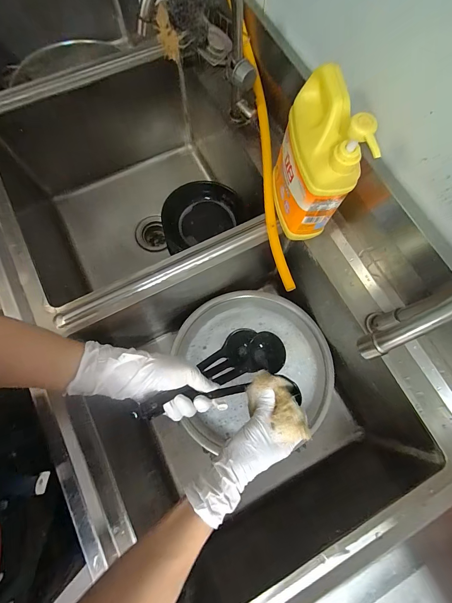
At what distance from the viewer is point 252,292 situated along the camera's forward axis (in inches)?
27.33

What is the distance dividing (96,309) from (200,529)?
349mm

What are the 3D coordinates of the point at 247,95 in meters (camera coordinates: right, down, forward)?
(0.041, -0.390, 0.557)

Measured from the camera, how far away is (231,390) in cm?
41.5

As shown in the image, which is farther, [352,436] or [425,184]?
[352,436]

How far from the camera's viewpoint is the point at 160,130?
876 mm

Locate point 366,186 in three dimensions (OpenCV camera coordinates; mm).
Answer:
(246, -201, 513)

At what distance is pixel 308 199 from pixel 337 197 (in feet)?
0.13

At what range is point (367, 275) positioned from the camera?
0.52m

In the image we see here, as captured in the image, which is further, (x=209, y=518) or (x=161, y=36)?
(x=161, y=36)

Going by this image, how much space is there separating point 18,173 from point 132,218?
30.0cm

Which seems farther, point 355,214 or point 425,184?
point 355,214

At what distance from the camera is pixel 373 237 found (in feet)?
1.68

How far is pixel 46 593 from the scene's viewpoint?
40.7 cm

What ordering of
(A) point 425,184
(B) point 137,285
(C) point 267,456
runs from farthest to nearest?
(B) point 137,285 > (A) point 425,184 > (C) point 267,456

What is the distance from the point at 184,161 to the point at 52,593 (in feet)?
3.14

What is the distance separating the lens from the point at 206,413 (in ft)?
2.20

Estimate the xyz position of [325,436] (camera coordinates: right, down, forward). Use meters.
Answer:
(0.241, 0.327, 0.713)

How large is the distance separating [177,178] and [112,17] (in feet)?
2.06

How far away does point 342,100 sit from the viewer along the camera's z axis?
0.34 m

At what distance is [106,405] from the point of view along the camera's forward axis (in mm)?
634

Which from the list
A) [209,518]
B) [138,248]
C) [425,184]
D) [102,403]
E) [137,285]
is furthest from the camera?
[138,248]

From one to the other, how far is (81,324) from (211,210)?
392 mm
